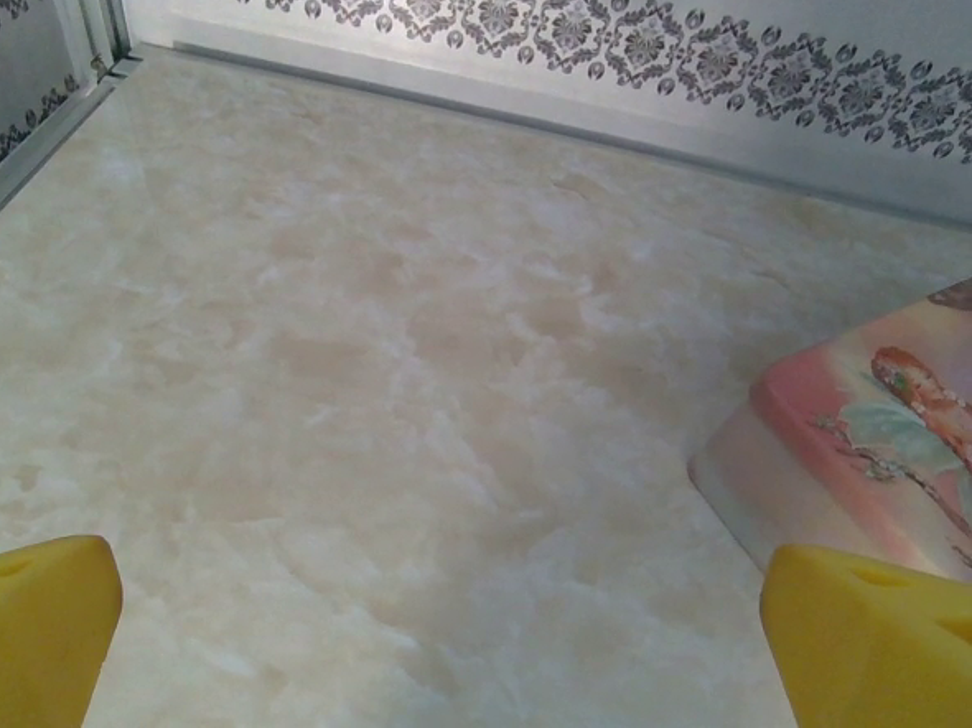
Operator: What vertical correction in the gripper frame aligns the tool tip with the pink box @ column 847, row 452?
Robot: 8.7 centimeters down
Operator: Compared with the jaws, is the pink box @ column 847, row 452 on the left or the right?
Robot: right
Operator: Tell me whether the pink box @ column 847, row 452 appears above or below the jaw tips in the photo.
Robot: above
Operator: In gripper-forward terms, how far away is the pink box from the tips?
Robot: around 15.0 centimeters
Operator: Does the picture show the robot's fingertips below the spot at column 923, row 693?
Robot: no
